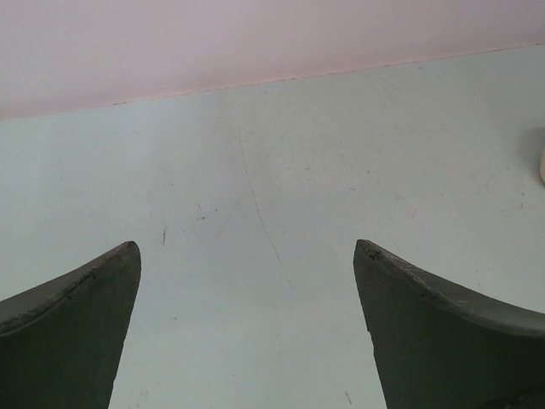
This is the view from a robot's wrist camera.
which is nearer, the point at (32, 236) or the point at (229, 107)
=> the point at (32, 236)
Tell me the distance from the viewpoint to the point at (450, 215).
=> 43.2 cm
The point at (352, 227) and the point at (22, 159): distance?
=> 46.1 cm
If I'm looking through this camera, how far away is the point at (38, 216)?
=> 43.6 cm
